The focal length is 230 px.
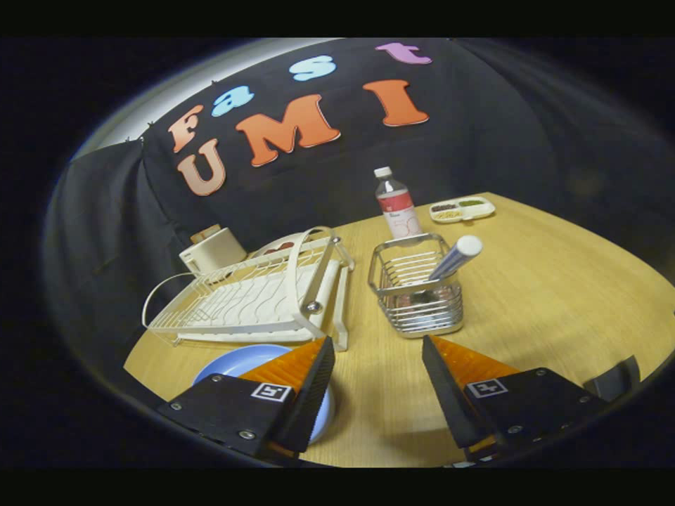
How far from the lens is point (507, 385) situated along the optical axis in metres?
0.053

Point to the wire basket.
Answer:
(417, 295)

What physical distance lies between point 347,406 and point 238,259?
2.180 ft

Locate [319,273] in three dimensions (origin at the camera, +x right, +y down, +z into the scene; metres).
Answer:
(-0.023, 0.029, 0.286)

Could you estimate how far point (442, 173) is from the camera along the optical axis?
2.132ft

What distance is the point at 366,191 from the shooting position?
729mm

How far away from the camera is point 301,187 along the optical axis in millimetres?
764

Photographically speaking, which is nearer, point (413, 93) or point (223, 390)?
point (223, 390)

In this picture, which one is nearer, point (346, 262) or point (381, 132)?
point (346, 262)

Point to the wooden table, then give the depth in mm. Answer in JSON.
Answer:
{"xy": [545, 295], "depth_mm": 180}

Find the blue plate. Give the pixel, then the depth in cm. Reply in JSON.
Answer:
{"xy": [231, 362], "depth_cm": 25.2}

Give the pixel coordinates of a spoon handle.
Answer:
[455, 257]

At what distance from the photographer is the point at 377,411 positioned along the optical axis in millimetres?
162

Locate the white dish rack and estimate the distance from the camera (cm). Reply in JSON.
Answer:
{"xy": [249, 298], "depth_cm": 44.2}

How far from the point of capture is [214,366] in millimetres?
240

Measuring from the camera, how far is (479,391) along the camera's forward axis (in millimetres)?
56

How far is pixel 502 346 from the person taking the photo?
0.162m

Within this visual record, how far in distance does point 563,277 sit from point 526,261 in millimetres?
66

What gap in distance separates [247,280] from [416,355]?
44.0cm

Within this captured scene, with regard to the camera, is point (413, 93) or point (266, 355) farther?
point (413, 93)

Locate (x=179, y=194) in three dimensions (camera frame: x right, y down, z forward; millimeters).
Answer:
(-758, -321, 868)

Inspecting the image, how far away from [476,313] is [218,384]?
25.0 centimetres
